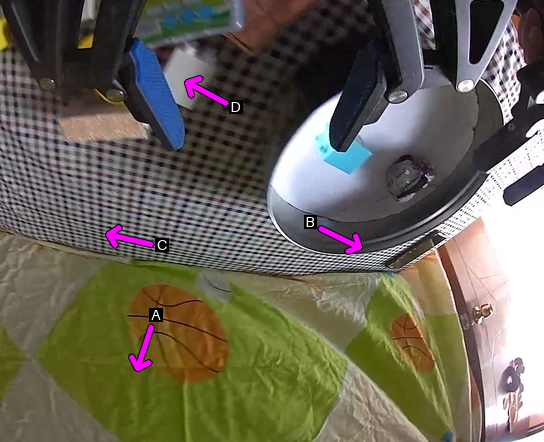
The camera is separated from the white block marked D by 5.8 in.
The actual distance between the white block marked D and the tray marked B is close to 11.2 in.
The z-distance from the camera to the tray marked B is 13.0 in.
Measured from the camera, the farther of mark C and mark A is mark C.
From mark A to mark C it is 8.0 in.
